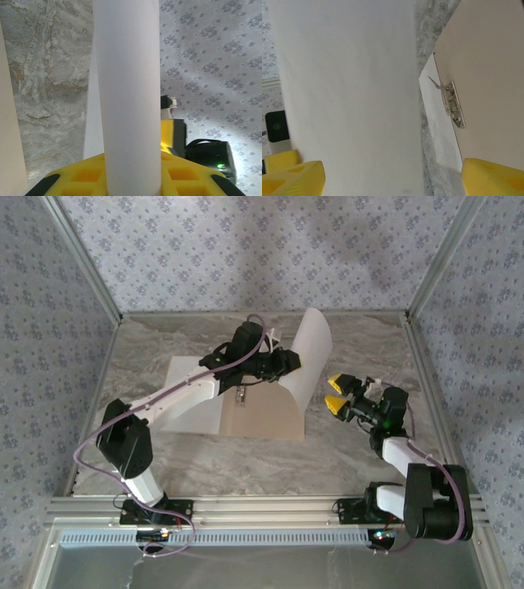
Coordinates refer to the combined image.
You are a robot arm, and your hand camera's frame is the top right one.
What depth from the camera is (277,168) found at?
16.6 centimetres

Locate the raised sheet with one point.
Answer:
[344,104]

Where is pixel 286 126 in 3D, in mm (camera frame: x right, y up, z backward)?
(-146, -39, -244)

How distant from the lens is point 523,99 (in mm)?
202

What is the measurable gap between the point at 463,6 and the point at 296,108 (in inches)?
11.15

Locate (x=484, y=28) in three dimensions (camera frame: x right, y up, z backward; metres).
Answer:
(0.125, 0.095, -0.246)

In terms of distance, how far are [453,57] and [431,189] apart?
2.244ft

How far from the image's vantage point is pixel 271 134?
0.758 ft

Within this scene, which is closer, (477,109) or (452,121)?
(477,109)

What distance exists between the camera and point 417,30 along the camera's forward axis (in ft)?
1.88

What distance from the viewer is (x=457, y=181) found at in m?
0.46

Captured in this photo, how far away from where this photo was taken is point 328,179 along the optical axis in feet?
0.52

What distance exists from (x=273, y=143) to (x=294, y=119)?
0.317 feet

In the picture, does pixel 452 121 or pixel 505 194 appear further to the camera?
pixel 452 121

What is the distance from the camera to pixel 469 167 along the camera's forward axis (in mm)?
86

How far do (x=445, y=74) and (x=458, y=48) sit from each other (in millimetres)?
93

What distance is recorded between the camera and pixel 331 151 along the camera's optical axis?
15.6cm

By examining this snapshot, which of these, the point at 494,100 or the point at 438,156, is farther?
the point at 438,156
